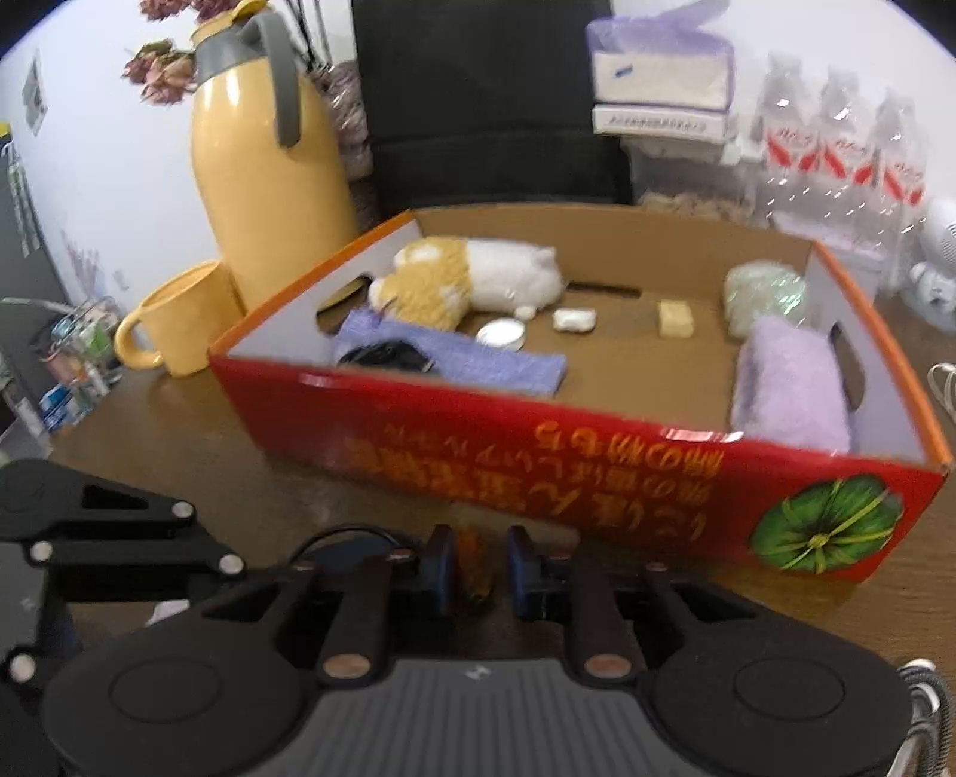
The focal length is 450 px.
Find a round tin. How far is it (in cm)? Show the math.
Position in the image: (502, 332)
Edges: (478, 329), (526, 335)
Size in pixels = √((526 - 478)² + (335 - 329)²) = 48 px
True size ≈ 3.0 cm
Depth = focal length × true size / size in pixels = 450 × 3.0 / 48 = 28.1 cm
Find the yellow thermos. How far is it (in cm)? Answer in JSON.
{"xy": [263, 168], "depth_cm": 27.5}
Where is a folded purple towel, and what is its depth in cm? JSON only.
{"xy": [789, 383], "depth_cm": 14.9}
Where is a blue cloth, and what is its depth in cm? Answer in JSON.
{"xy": [454, 359], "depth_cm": 24.4}
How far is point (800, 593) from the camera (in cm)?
13.0
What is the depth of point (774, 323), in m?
0.182
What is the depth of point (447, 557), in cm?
10.8
